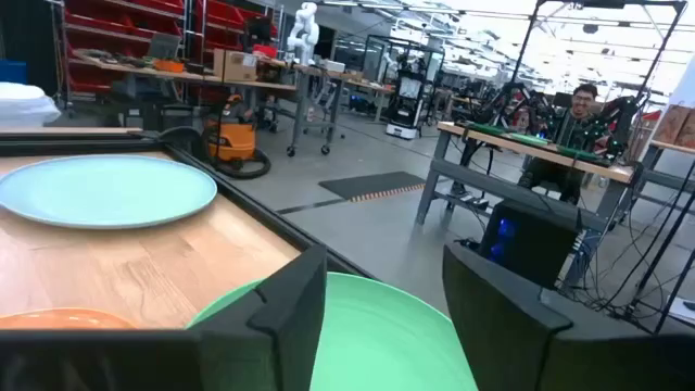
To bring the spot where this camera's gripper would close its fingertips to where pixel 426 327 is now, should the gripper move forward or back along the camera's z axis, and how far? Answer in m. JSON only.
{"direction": "forward", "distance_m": 0.227}

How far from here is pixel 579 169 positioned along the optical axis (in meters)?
1.984

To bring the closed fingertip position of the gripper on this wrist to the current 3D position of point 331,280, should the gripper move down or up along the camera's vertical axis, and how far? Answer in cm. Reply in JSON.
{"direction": "down", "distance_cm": 6.5}

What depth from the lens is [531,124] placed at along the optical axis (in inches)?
97.93

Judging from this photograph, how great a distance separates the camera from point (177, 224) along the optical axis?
0.466 metres

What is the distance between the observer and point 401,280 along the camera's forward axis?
6.659 feet

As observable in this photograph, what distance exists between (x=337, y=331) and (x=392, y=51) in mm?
5818

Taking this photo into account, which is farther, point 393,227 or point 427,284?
point 393,227

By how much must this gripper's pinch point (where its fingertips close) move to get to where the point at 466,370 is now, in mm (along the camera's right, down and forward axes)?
(92, 131, 195)

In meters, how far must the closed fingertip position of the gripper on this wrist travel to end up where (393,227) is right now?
2.616

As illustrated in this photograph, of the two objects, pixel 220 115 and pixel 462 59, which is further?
pixel 462 59

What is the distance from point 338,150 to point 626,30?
11.951 feet

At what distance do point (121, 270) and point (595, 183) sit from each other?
8.538ft

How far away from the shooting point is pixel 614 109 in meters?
2.136

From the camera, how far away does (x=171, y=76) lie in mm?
2594

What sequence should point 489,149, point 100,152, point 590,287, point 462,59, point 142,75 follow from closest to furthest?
point 100,152
point 590,287
point 142,75
point 489,149
point 462,59

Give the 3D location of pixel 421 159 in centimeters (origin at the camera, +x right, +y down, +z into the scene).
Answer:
(103.0, -55.7, 494.7)

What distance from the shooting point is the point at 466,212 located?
3288mm

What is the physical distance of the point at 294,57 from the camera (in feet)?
11.472

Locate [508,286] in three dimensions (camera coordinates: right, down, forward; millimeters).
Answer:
(35, 19, 76)

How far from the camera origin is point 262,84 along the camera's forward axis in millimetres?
3236

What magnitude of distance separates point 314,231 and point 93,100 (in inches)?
102.05

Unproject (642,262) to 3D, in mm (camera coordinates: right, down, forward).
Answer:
(2238, 482, 2656)

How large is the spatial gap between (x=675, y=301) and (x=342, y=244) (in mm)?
2133

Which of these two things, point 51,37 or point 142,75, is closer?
point 142,75

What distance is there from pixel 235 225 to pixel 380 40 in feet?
18.648

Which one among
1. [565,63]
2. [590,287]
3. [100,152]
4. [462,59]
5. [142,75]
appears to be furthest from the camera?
[462,59]
